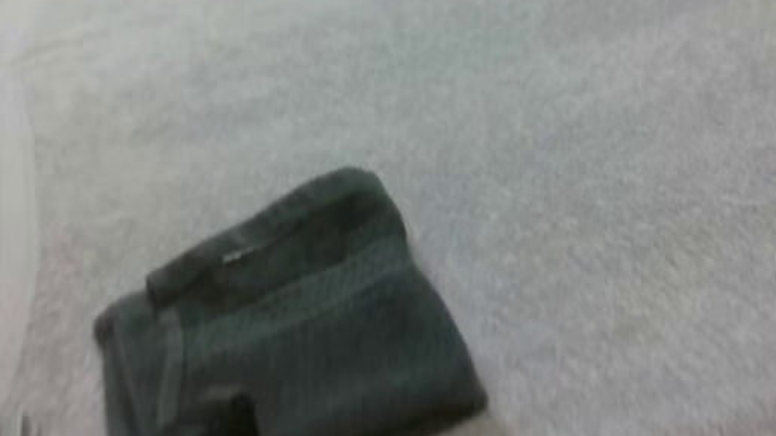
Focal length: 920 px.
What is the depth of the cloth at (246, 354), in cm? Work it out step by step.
True span ~ 15.4 cm
Edge pixels: (108, 410), (427, 283)
Span in the image = sqrt((427 - 108)**2 + (410 - 283)**2) = 343 px
Distance from the camera = focal length * true span / span in the image = 920 * 15.4 / 343 = 41.3 cm
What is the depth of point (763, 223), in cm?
44.2
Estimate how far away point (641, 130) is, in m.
0.49
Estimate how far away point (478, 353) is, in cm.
41.4
